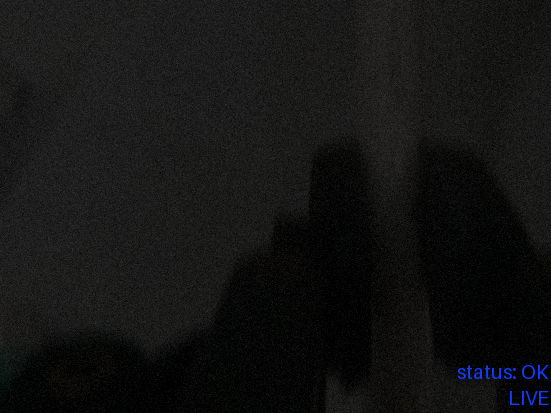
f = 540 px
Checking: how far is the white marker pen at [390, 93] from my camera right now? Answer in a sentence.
The camera depth at the white marker pen at [390, 93] is 8.9 centimeters.
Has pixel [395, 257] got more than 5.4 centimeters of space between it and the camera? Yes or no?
yes
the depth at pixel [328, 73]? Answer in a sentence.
In camera coordinates, pixel [328, 73] has a depth of 20.8 centimeters.
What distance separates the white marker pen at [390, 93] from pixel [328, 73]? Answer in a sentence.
A straight line from the white marker pen at [390, 93] to pixel [328, 73] would be 12.4 centimeters long.
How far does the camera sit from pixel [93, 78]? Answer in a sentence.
In this image, the depth of pixel [93, 78] is roughly 23.7 centimeters.
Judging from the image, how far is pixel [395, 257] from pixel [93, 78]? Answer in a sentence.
Pixel [395, 257] and pixel [93, 78] are 18.5 centimeters apart.
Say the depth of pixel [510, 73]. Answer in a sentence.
The camera sees pixel [510, 73] at a depth of 18.9 centimeters.
